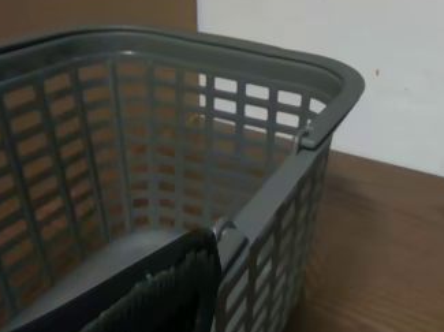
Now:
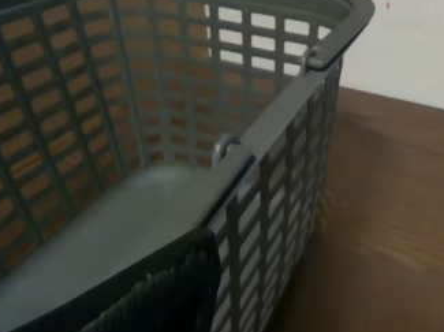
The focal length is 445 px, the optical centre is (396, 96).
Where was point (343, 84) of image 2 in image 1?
[332, 150]
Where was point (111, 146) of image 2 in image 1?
[97, 211]
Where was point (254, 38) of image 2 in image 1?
[248, 108]
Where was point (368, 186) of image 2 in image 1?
[353, 253]
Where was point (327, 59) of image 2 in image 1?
[318, 138]
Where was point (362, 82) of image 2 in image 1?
[351, 146]
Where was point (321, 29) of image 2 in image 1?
[313, 101]
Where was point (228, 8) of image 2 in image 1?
[224, 79]
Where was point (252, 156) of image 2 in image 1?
[245, 239]
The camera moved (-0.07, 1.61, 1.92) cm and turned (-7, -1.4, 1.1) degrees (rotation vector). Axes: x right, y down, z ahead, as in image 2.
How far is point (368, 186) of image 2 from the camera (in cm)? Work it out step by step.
In image 1: (353, 253)
Lens distortion: small
Corrected for the turn = (353, 253) rotated by (7, 1.4, -1.1) degrees = (368, 195)
Disparity in y = 195 − 186 = 9 px, too small to triangulate
Estimated depth ≈ 58.3 cm
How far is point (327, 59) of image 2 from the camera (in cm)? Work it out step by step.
In image 1: (318, 138)
Lens distortion: small
Corrected for the turn = (318, 138) rotated by (7, 1.4, -1.1) degrees = (330, 85)
Disparity in y = 85 − 59 = 26 px
Pixels from centre = 85 − 96 = -11 px
Depth = (focal length × move down − pixels from centre × move ahead) / disparity = (445 × 1.61 − (-11) × 1.92) / 26 = (716.45 − (-21.12)) / 26 = 737.57 / 26 = 28.4 cm
